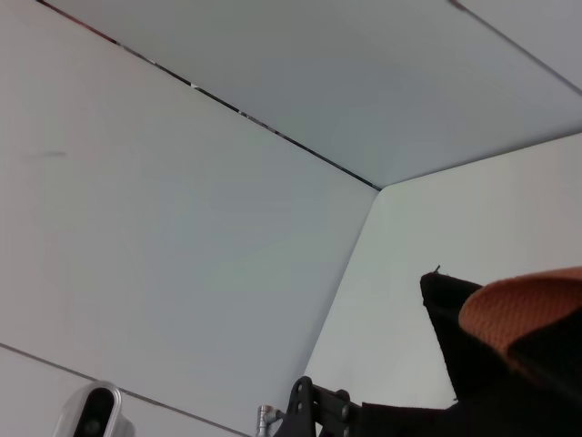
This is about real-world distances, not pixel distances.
From the point at 230,51 to the point at 135,127 it is 7.4 inches.
Taking depth into account, the point at 381,393 and the point at 15,17 are 24.6 inches apart.
The vector from the point at 318,137 to the point at 258,330 has a length of 11.2 inches.
